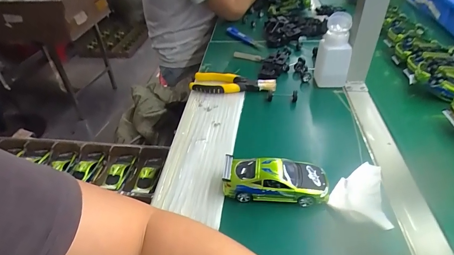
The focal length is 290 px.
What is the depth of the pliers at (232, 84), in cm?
58.4
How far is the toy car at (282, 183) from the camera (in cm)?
37.0
